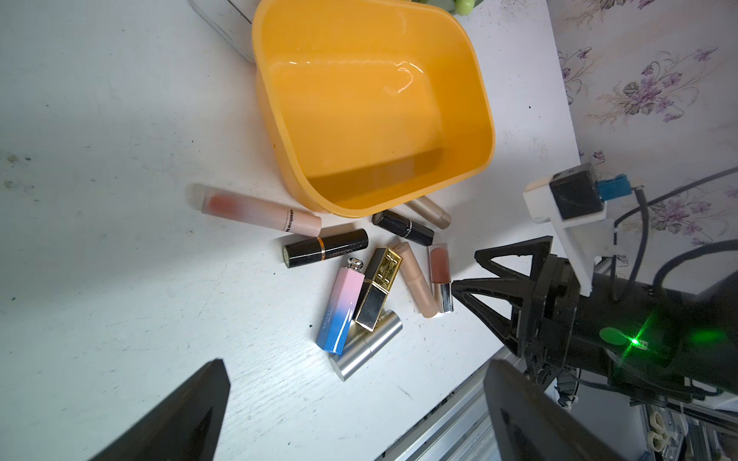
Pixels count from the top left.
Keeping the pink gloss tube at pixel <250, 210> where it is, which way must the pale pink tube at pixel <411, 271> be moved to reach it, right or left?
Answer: left
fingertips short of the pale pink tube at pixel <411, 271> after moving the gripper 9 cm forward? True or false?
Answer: True
